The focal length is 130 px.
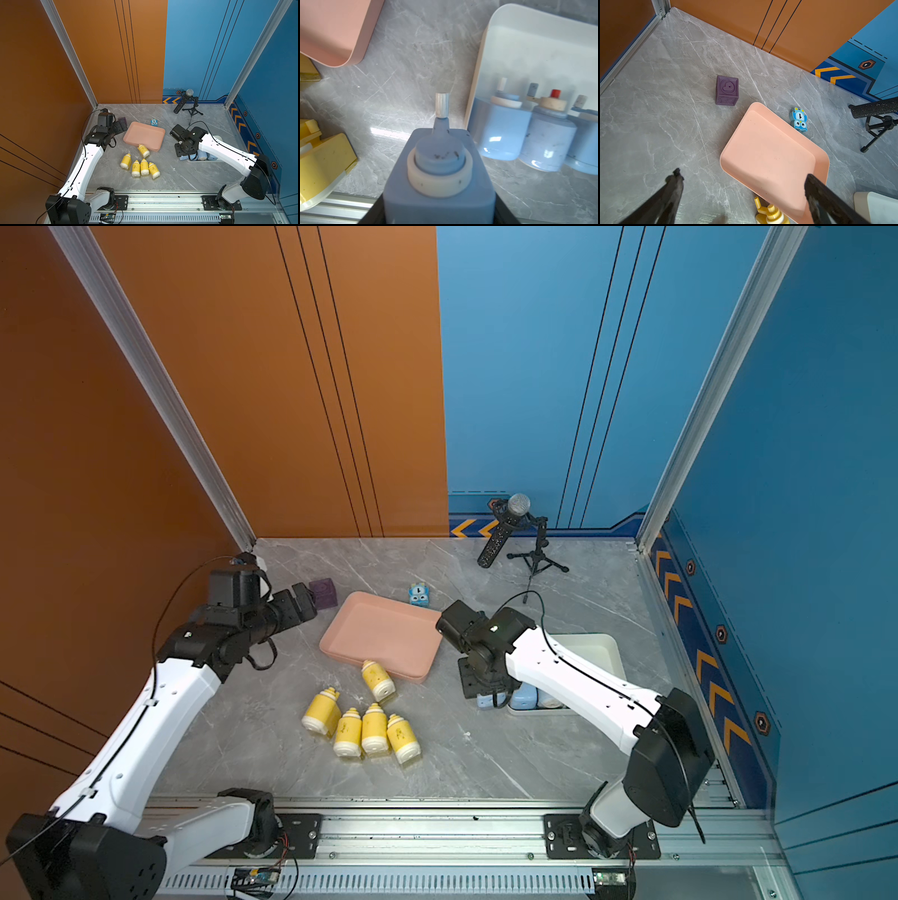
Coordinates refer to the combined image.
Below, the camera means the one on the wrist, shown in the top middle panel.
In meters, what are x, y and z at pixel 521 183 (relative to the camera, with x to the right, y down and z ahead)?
(0.151, 0.140, 0.278)

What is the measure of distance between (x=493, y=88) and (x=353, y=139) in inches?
10.36

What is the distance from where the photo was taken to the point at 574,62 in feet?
0.749

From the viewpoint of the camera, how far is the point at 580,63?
23.0cm

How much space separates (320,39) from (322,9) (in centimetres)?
4.0

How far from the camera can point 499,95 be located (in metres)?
0.159

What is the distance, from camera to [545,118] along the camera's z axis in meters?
0.155

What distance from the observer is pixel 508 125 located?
0.493 ft

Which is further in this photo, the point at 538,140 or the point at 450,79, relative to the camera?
the point at 450,79

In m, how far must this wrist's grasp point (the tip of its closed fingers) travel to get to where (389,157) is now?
0.175

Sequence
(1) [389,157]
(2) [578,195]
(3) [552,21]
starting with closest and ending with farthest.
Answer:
1. (3) [552,21]
2. (1) [389,157]
3. (2) [578,195]

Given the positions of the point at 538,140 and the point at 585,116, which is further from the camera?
the point at 585,116

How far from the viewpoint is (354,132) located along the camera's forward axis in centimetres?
21.3

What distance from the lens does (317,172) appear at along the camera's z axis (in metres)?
0.151

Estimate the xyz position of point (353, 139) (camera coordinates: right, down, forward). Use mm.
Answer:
(-175, 47, 216)

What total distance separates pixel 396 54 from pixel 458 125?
6.04 inches

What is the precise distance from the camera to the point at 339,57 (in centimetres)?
17.9

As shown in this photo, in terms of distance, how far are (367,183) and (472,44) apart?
0.308 m

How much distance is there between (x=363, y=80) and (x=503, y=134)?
0.220m

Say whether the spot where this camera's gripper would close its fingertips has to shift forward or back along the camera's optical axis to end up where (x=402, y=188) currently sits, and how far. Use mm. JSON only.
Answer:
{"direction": "back", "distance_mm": 38}

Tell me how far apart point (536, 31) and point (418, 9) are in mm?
185

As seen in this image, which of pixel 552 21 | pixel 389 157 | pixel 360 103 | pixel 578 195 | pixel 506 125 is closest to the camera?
pixel 506 125

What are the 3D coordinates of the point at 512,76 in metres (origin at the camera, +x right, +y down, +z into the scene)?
(0.106, -0.056, 0.220)

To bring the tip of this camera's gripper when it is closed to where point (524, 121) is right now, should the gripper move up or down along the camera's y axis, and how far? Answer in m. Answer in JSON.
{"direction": "up", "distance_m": 0.039}

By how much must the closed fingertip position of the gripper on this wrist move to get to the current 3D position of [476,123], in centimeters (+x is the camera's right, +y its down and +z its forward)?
(4.3, -3.5, 7.7)

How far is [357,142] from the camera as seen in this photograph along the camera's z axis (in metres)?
0.217

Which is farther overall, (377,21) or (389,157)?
(389,157)
